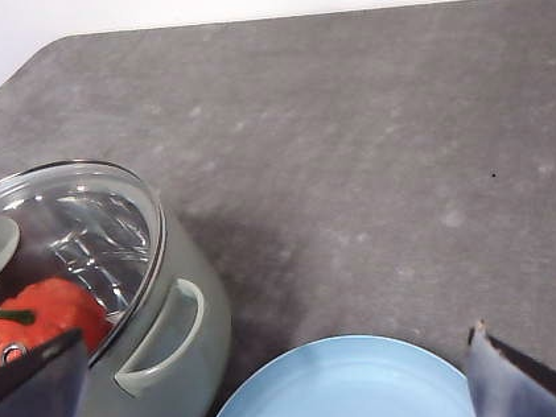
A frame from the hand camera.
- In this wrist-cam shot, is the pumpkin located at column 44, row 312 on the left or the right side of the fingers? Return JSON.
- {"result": "left"}
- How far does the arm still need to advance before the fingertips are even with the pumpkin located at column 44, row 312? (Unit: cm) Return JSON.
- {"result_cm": 24.8}
